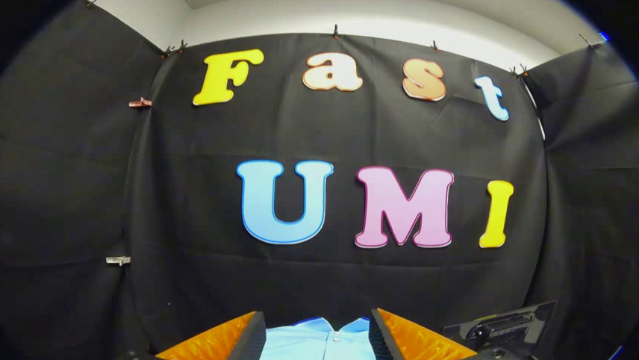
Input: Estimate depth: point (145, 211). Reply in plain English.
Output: The camera sees point (145, 211) at a depth of 84.9 cm.
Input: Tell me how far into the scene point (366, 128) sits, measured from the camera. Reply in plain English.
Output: Point (366, 128) sits 89.9 cm from the camera.
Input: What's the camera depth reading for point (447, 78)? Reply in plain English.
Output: Point (447, 78) is at a depth of 94.2 cm.
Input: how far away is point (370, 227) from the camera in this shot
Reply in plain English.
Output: Point (370, 227) has a depth from the camera of 83.4 cm.
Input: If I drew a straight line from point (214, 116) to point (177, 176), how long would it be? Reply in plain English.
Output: As the crow flies, point (214, 116) to point (177, 176) is 32.2 cm.
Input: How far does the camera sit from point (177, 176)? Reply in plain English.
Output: The depth of point (177, 176) is 88.6 cm.
